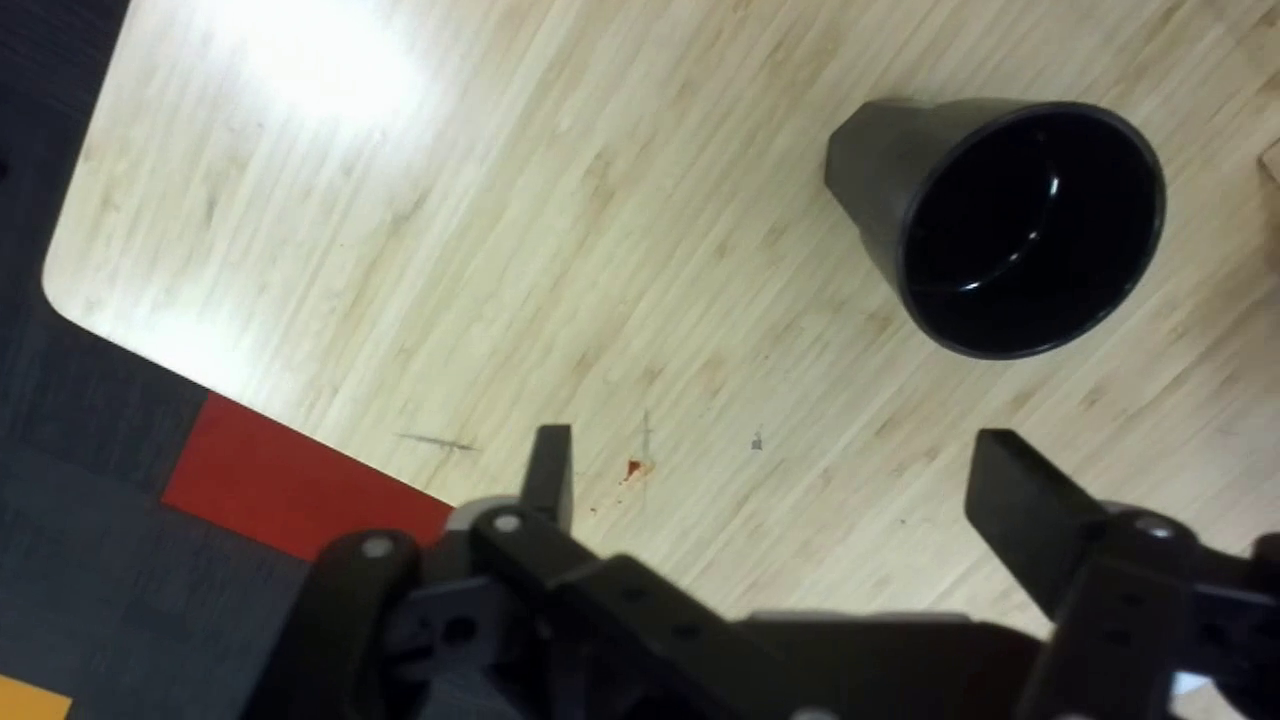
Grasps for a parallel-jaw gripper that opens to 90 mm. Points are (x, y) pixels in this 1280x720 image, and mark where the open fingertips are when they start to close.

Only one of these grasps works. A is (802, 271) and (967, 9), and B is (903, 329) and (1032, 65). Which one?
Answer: B

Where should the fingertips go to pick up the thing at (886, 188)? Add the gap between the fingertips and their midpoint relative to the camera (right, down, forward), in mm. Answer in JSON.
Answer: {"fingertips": [[869, 289], [1026, 76]], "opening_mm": 90, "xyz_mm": [112, -65, 272]}

